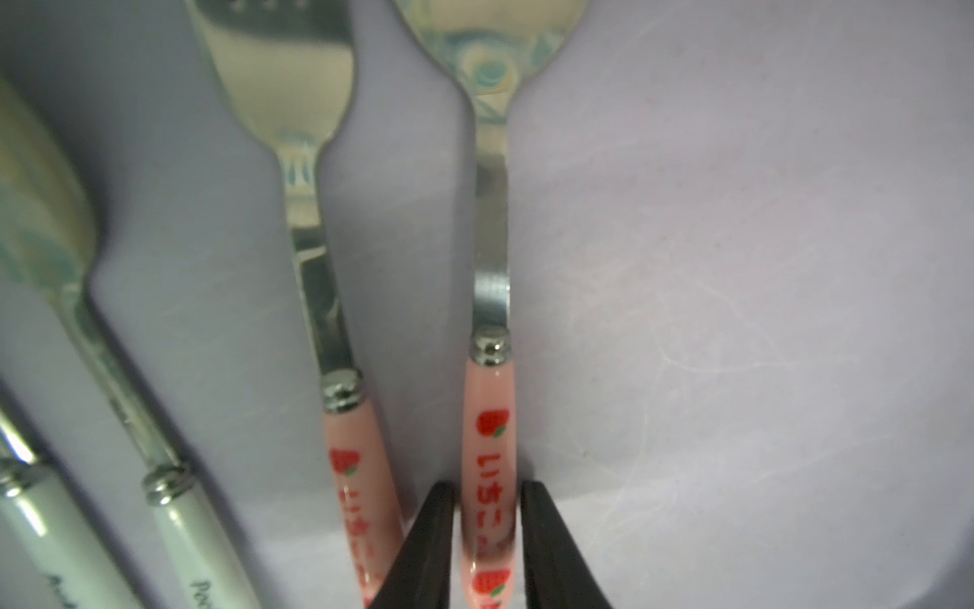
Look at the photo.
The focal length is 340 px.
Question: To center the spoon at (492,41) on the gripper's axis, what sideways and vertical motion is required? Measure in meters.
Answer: 0.001 right, then 0.099 up

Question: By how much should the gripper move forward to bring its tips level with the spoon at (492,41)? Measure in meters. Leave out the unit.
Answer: 0.008

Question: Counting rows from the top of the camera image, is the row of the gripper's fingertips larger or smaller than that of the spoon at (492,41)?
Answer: larger

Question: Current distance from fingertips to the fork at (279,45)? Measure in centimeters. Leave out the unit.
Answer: 10.4

